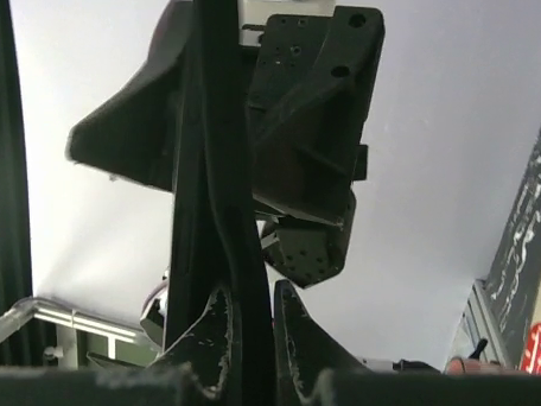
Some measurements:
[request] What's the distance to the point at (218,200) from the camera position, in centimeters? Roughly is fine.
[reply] 12 centimeters
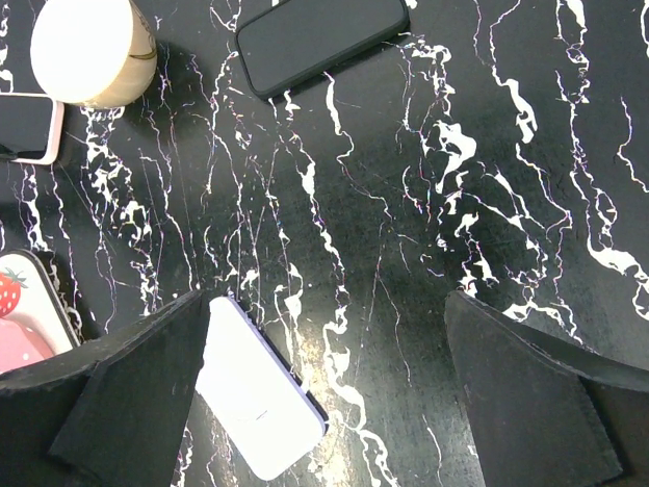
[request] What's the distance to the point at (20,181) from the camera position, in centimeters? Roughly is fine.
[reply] 46 centimeters
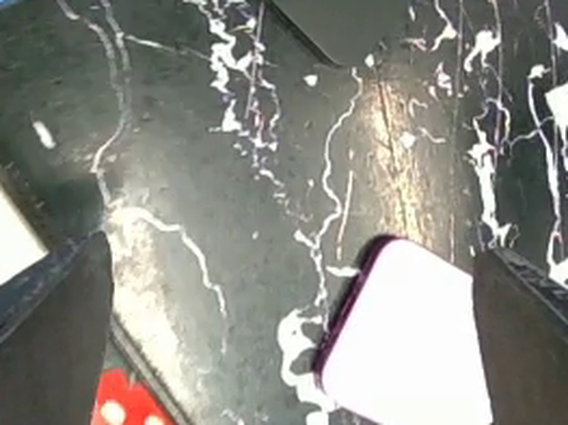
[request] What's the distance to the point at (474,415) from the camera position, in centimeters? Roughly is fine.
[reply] 36 centimeters
